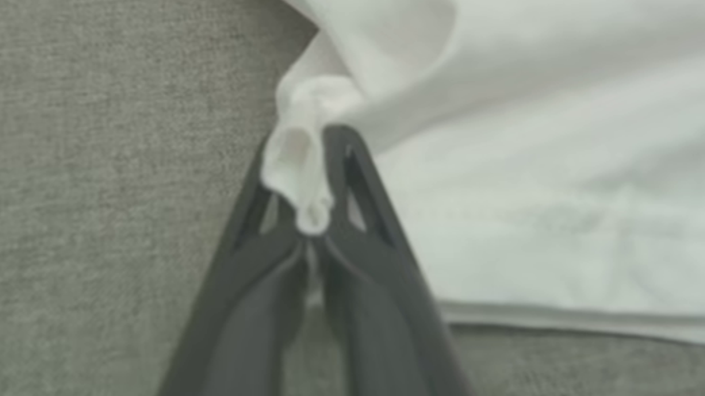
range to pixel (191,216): 5.0 in
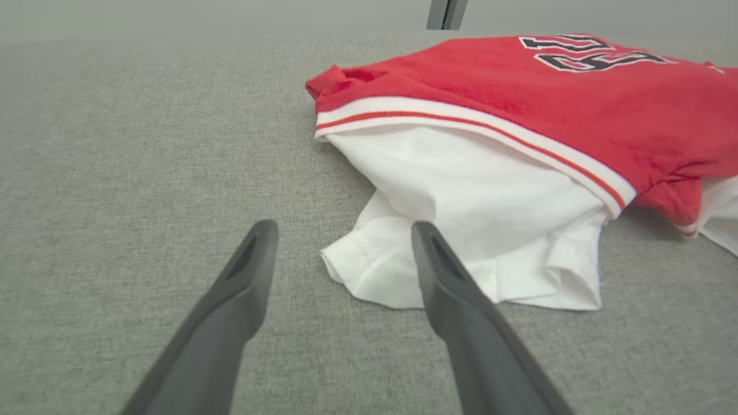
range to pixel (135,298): 5.3 in
